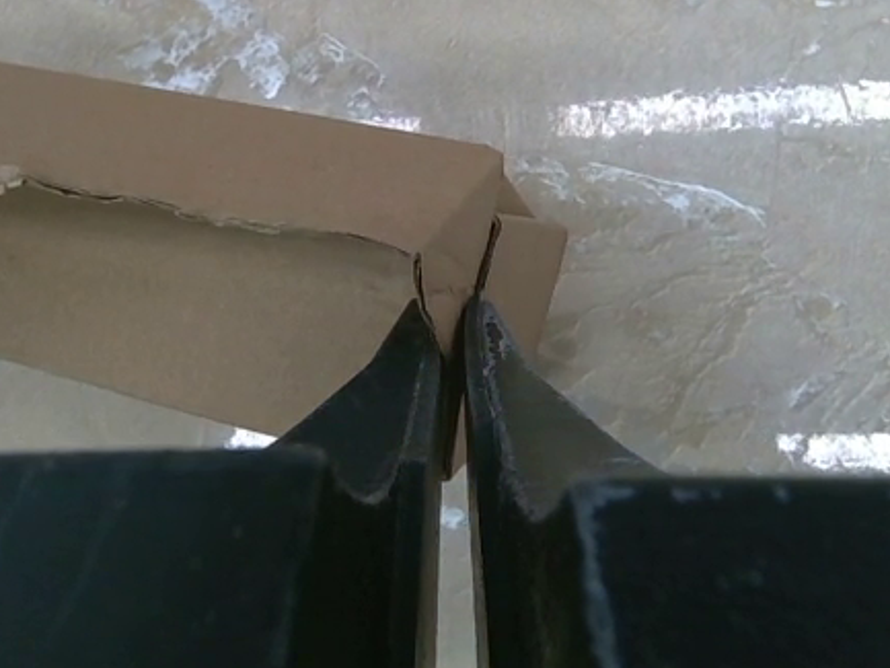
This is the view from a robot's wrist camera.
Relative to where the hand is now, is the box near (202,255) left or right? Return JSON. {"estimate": "left"}
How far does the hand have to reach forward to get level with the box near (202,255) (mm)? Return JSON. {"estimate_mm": 21}
